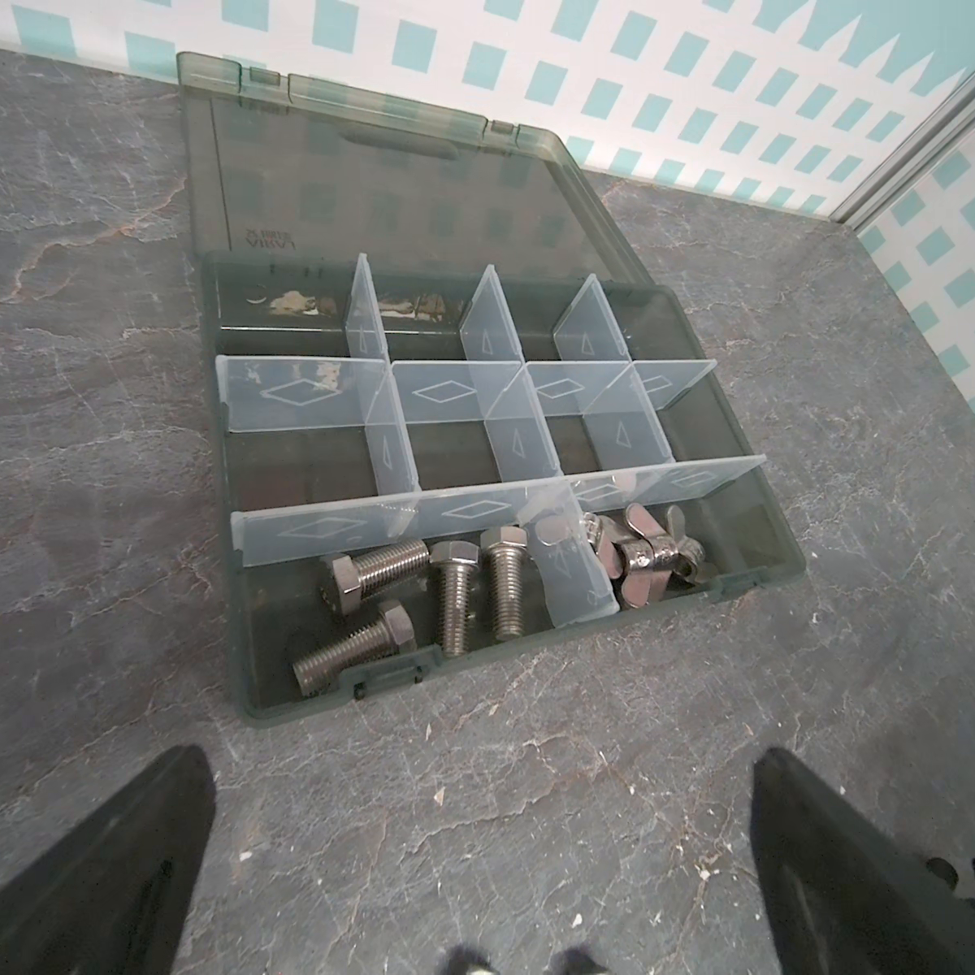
Input: What is the projected distance from the fingertips to the silver bolt located at (456, 556) along the approach direction (millimetres)? Answer in JSON.
Output: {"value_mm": 150}
Input: Which way is the screw located at (385, 638) from the gripper, left or right? Answer in JSON.
Output: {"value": "left"}
Input: I need to line up with the silver bolt located at (456, 556). How far sideways (millimetres)? Answer in JSON. Use signs: + is right.
Output: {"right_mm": -6}
Input: If the hand keeps moving straight where it points, how far until the fingertips are level with the screw located at (385, 638) (millimetres)? Answer in JSON.
Output: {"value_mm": 117}
